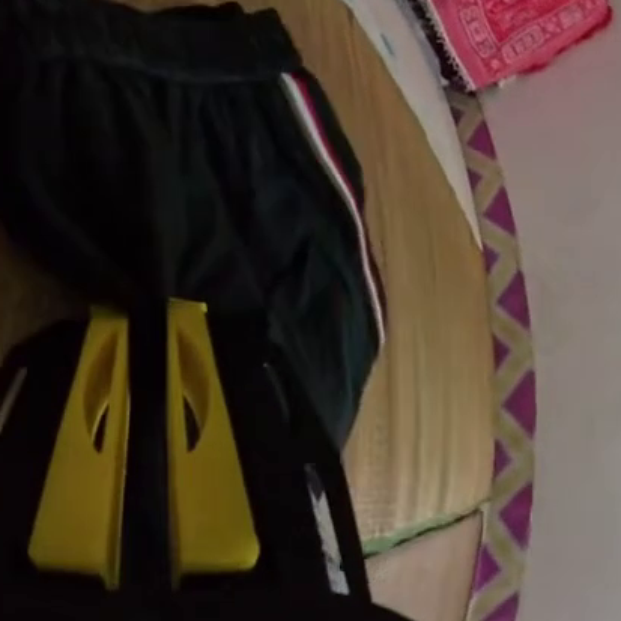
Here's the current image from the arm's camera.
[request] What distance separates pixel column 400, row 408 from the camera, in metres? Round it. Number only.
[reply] 0.52
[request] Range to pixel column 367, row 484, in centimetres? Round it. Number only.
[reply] 41
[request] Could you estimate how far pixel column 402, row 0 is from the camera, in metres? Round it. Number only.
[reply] 1.63
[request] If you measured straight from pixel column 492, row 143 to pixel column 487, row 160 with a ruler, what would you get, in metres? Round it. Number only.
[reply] 0.10
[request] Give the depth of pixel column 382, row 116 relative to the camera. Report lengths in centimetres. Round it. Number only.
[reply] 69
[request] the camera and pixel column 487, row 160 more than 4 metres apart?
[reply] No.
